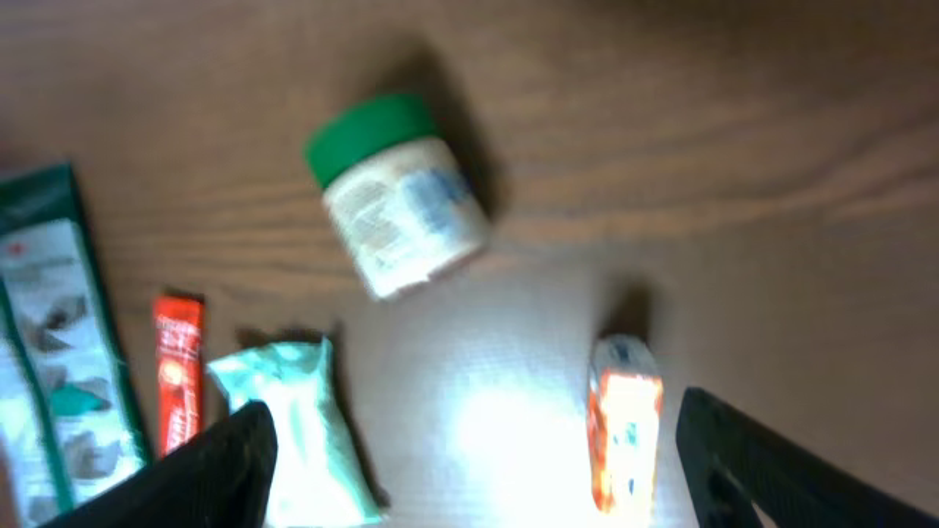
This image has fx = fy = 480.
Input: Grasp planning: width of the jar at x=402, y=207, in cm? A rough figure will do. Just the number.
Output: 6
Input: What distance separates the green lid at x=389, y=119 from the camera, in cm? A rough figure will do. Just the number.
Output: 21
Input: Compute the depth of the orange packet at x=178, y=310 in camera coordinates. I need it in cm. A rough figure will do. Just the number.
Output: 31
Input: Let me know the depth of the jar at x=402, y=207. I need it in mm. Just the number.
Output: 209
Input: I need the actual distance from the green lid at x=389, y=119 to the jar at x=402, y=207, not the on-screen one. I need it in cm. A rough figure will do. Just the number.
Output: 4
